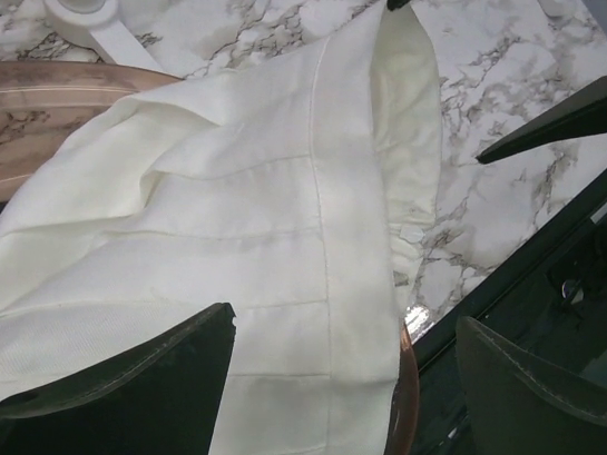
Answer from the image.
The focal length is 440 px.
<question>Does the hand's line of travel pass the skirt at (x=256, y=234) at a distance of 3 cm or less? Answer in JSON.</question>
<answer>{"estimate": false}</answer>
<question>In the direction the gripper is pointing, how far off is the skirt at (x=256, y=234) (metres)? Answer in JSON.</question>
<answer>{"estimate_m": 0.076}</answer>
